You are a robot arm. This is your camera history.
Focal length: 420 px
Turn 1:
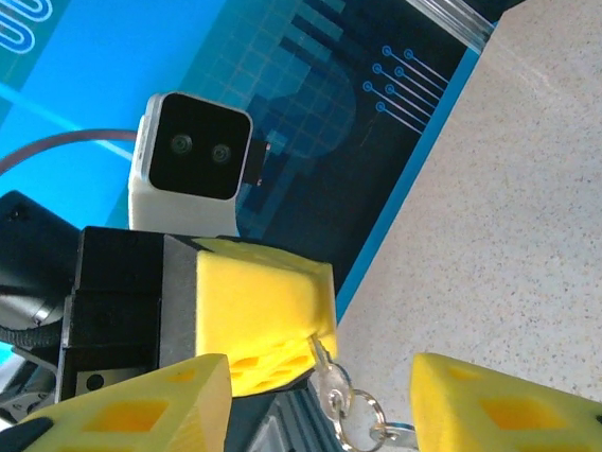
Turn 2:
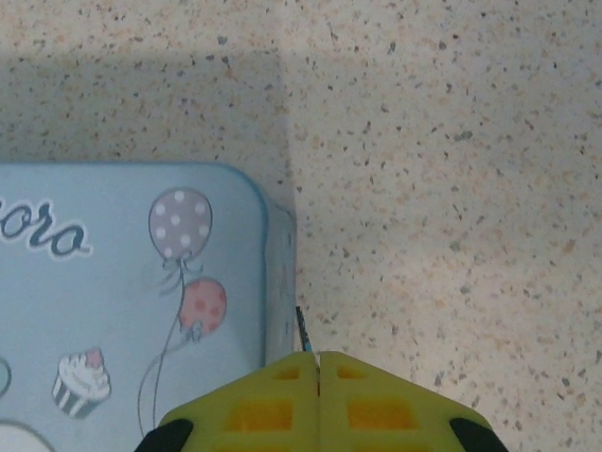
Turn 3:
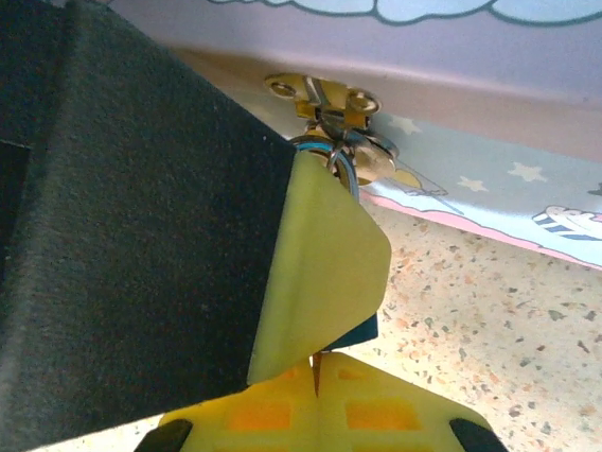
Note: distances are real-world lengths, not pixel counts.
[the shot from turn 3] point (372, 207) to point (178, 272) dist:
114 mm.
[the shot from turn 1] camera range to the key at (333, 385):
105 mm.
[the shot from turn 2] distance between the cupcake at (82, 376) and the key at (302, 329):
84 mm.
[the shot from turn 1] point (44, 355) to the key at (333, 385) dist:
187 mm.
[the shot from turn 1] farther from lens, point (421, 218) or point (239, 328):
Point (421, 218).
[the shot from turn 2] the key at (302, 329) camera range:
163 mm.
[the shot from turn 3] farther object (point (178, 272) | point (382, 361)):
Point (382, 361).
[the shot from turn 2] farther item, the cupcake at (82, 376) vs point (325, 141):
Point (325, 141).
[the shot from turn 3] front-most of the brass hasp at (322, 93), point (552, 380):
The brass hasp at (322, 93).
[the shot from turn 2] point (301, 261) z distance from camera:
169 mm.
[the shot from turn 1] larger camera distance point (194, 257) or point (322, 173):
Point (322, 173).
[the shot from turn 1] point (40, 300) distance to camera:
207 mm.
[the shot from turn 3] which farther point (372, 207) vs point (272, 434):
Point (372, 207).
